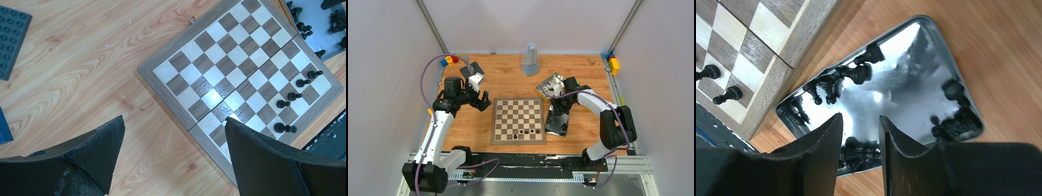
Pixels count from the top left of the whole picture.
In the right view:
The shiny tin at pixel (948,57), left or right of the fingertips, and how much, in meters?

right: 0.070 meters

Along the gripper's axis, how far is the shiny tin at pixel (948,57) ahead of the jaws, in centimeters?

3.0 centimeters

